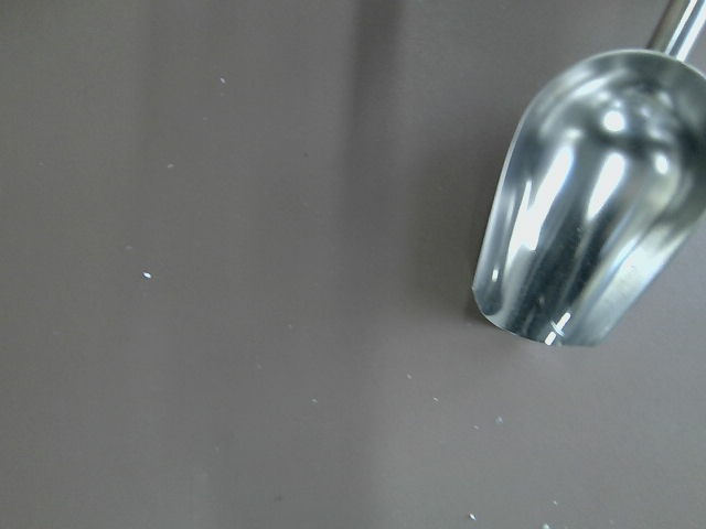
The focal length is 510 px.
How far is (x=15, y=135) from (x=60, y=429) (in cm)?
17.3

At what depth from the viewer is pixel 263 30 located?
29.0cm

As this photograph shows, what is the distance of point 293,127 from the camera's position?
0.288m

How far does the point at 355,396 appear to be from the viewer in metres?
0.282

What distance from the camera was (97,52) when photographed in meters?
0.296

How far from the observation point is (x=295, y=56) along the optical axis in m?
0.289

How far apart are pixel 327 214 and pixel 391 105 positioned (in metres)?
0.071

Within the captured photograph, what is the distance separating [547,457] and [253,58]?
0.275 meters

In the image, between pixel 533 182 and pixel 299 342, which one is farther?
pixel 299 342

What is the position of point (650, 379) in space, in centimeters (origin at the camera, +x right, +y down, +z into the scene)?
(15.9, 6.3, 27.4)

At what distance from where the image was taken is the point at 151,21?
0.294m

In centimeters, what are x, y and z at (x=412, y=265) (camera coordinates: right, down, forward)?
(3.2, 0.1, 28.2)

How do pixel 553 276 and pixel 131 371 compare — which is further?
pixel 131 371

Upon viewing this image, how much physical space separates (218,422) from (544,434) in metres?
0.179

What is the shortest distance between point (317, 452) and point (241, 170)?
0.538 ft

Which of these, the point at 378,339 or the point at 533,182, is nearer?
the point at 533,182

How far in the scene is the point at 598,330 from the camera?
257mm

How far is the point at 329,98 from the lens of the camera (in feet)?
0.942

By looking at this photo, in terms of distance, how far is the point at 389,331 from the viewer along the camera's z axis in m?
0.282

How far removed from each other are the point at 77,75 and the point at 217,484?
9.78 inches

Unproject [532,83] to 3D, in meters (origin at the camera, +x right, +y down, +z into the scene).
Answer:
(0.098, -0.099, 0.281)
